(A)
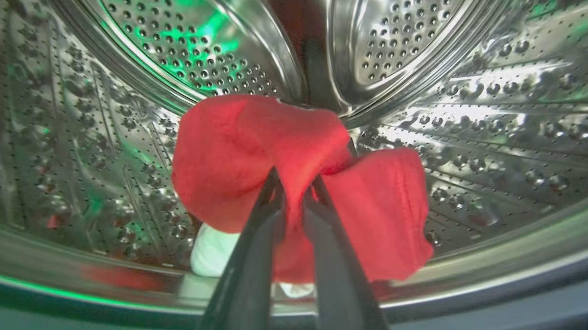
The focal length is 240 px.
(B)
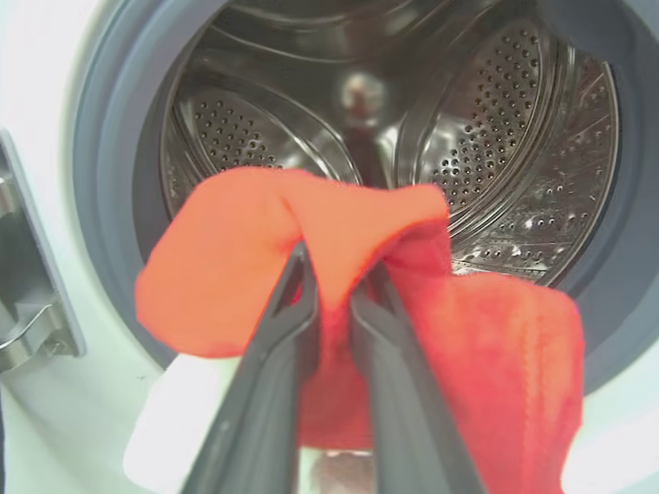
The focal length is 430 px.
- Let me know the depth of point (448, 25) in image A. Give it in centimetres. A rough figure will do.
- 31 cm.
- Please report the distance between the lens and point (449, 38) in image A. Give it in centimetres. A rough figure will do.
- 32 cm.
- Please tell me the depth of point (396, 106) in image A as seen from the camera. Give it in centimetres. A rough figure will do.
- 37 cm.
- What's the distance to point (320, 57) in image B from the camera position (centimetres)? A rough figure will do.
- 54 cm.
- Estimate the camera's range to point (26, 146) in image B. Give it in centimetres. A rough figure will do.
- 20 cm.
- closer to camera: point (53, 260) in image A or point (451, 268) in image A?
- Point (53, 260) in image A.
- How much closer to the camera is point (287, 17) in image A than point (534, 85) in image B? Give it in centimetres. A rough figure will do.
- 26 cm.
